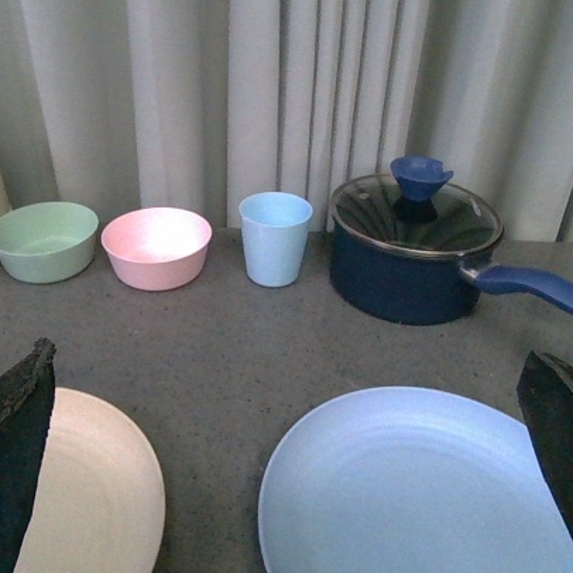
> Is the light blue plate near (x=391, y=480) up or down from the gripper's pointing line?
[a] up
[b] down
[b] down
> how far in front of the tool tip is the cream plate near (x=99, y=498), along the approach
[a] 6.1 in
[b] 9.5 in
[a] 6.1 in
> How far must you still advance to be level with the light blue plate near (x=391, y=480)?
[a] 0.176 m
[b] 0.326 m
[a] 0.176 m
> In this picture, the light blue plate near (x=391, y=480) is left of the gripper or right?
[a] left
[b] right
[b] right
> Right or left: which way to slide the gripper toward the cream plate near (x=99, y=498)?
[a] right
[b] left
[b] left
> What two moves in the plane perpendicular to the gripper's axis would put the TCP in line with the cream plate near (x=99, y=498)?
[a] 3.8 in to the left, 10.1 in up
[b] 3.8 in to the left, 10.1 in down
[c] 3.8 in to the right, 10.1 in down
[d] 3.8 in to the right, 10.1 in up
[b] 3.8 in to the left, 10.1 in down
